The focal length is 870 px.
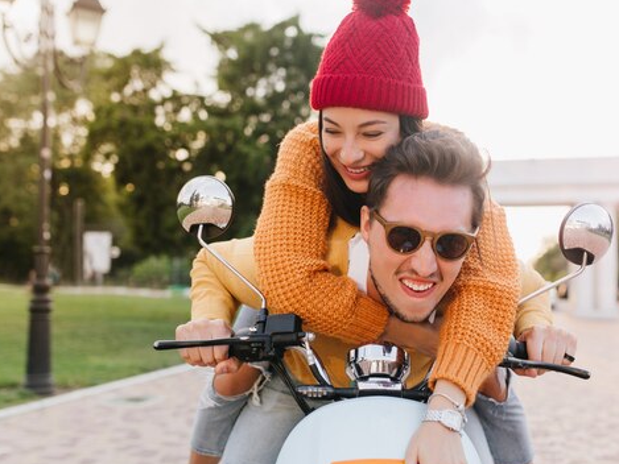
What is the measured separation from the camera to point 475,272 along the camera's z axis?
6.57ft

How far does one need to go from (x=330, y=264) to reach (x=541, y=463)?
4.86 metres

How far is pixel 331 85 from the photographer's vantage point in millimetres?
2293

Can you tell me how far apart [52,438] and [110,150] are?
11631 mm

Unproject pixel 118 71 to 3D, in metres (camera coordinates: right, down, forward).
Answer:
(-3.95, -3.31, 18.14)

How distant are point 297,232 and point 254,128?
14.8 m

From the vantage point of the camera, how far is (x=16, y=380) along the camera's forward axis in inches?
391

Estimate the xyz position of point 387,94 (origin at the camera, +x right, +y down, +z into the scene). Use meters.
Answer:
(0.20, -0.36, 2.24)

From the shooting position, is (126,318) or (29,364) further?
(126,318)

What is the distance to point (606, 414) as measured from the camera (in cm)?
887

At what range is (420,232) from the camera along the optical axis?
179 cm

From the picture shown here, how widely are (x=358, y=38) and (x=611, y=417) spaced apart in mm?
7482

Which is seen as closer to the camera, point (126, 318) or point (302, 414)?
point (302, 414)

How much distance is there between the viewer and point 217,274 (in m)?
2.34

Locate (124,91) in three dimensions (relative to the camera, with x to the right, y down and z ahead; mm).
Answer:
(-3771, -2871, 17920)

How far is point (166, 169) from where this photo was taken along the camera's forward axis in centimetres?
1710

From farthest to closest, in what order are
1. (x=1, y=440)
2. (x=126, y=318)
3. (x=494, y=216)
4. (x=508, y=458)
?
(x=126, y=318) → (x=1, y=440) → (x=508, y=458) → (x=494, y=216)

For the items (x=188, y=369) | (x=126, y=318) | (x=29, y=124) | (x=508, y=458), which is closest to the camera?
(x=508, y=458)

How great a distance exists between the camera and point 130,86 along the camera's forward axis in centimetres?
1793

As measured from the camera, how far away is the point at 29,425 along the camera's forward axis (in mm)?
7534

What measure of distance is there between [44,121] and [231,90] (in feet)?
26.0

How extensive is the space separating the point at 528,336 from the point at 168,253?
1641 cm

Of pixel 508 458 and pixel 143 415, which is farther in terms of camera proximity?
pixel 143 415
